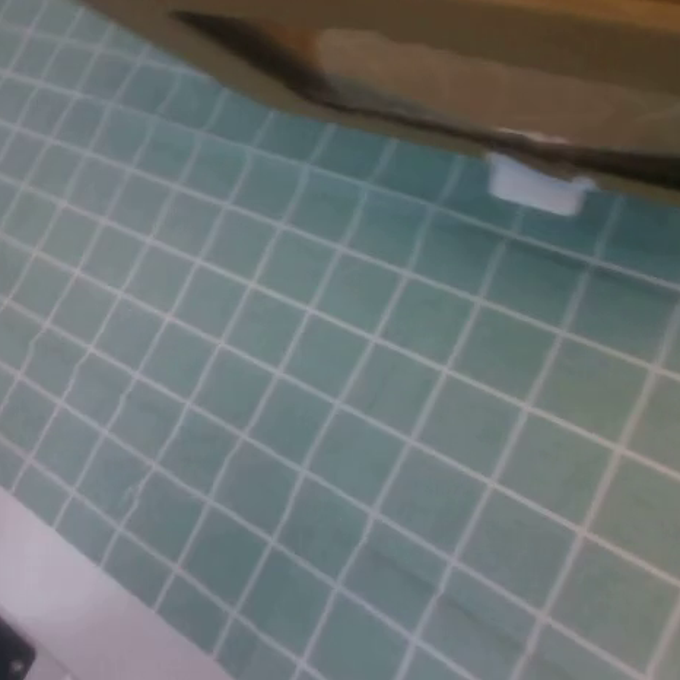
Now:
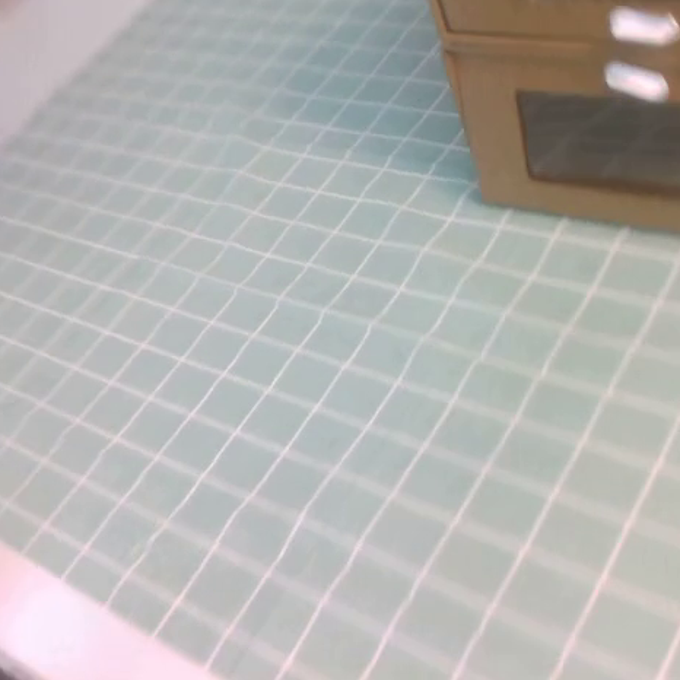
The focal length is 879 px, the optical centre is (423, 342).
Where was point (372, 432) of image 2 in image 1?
[386, 353]
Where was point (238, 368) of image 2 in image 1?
[222, 255]
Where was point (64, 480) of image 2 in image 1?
[43, 403]
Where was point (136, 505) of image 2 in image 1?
[120, 441]
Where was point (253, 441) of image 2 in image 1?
[245, 360]
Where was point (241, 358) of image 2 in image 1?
[224, 241]
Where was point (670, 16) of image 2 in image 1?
out of view
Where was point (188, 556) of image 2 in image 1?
[183, 511]
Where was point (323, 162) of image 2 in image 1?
out of view
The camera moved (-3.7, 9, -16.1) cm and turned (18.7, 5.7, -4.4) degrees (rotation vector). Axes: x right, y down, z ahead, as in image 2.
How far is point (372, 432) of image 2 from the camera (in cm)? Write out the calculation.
Same point in image 1: (386, 353)
Lens distortion: small
Without the rotation = (386, 353) rotated by (-18.7, -5.7, 4.4) degrees = (280, 647)
Shift in y = 647 − 432 = 215 px
Pixels from centre = 647 − 342 = 305 px
Depth = (focal length × move down − pixels from centre × move ahead) / shift = (879 × 9 − 305 × (-16.1)) / 215 = (7911 − (-4910.5)) / 215 = 12821.5 / 215 = 59.6 cm
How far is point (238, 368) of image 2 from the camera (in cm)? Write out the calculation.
Same point in image 1: (222, 255)
Lens distortion: small
Without the rotation = (222, 255) rotated by (-18.7, -5.7, 4.4) degrees = (118, 528)
Shift in y = 528 − 368 = 160 px
Pixels from centre = 528 − 342 = 186 px
Depth = (focal length × move down − pixels from centre × move ahead) / shift = (879 × 9 − 186 × (-16.1)) / 160 = (7911 − (-2994.6)) / 160 = 10905.6 / 160 = 68.2 cm
